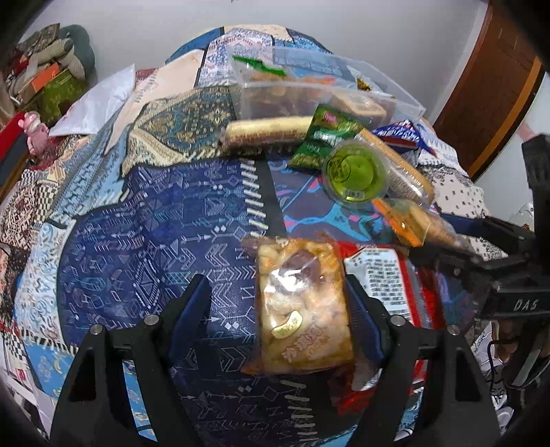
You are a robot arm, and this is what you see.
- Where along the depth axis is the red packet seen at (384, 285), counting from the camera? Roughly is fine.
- From where the picture was taken, the red packet seen at (384, 285) is about 108 millimetres away.
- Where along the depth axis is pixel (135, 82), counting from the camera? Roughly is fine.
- From where the picture was taken, pixel (135, 82) is about 557 millimetres away.
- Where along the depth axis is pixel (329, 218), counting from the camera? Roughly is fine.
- From where the picture was taken, pixel (329, 218) is about 163 millimetres away.
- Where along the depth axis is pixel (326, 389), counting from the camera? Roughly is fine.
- From where the picture was taken, pixel (326, 389) is about 94 millimetres away.
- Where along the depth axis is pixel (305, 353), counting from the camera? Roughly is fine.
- From where the picture was taken, pixel (305, 353) is about 84 millimetres away.
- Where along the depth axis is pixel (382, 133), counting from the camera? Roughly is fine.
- From where the picture was taken, pixel (382, 133) is about 218 millimetres away.
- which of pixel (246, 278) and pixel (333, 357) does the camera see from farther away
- Out of pixel (246, 278) and pixel (333, 357), the one further from the camera is pixel (246, 278).
